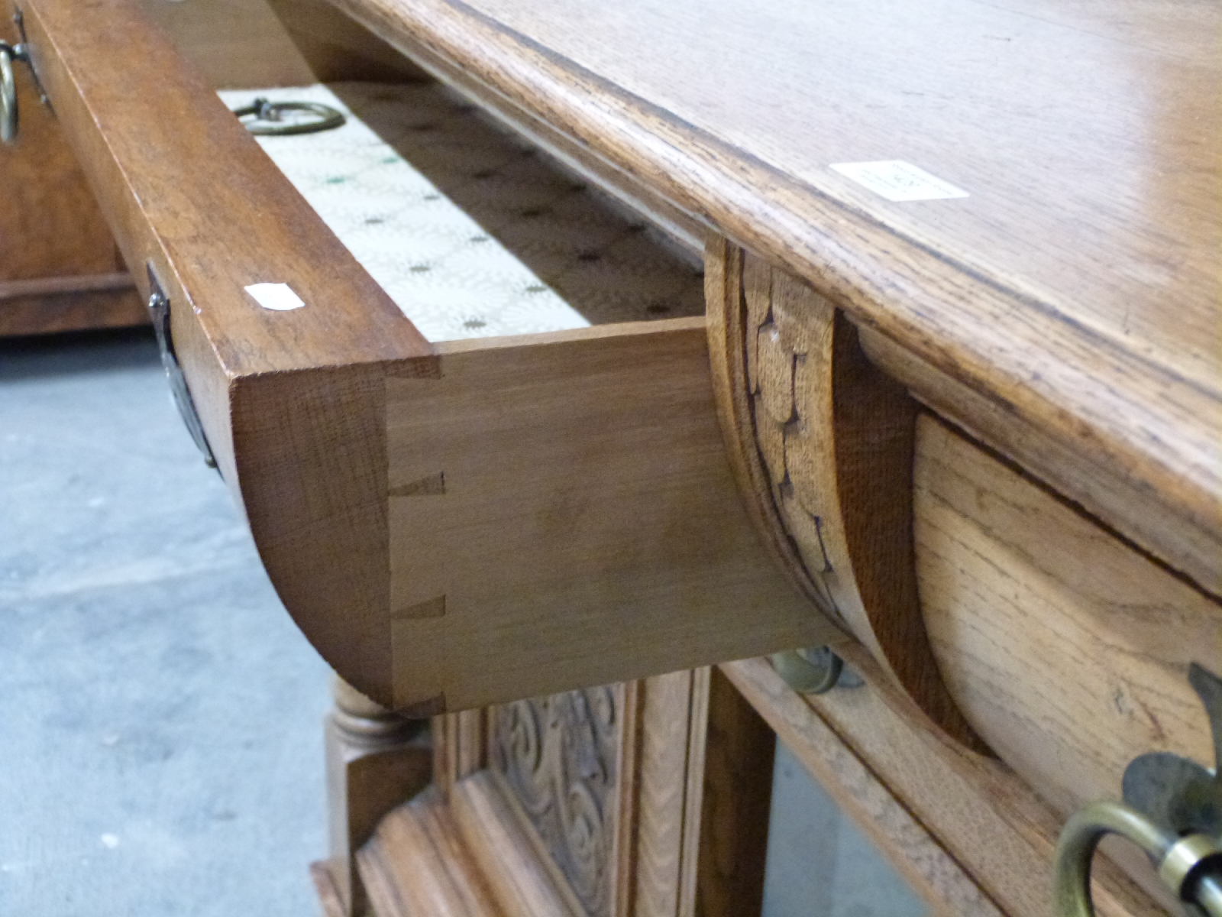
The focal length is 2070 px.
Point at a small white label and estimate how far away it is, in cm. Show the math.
Pixel: (898, 180)
Edge pixels: (831, 166), (967, 195)
Size in pixels = √((967 − 831)² + (195 − 166)²) = 139 px
Actual size ≈ 4.1 cm
Distance = focal length × actual size ÷ size in pixels = 2070 × 4.1 ÷ 139 = 61.1 cm
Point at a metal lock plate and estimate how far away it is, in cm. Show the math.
Pixel: (174, 367)
Edge pixels: (150, 264), (211, 468)
Size in pixels = √((211 − 150)² + (468 − 264)²) = 213 px
Actual size ≈ 8.1 cm
Distance = focal length × actual size ÷ size in pixels = 2070 × 8.1 ÷ 213 = 78.7 cm
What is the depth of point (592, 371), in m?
0.69
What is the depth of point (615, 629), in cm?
73.8
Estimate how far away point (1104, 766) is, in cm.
63.4
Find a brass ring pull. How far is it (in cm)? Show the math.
Pixel: (287, 126)
Edge pixels: (234, 113), (344, 119)
Size in pixels = √((344 − 234)² + (119 − 113)²) = 110 px
Actual size ≈ 6.4 cm
Distance = focal length × actual size ÷ size in pixels = 2070 × 6.4 ÷ 110 = 120.4 cm
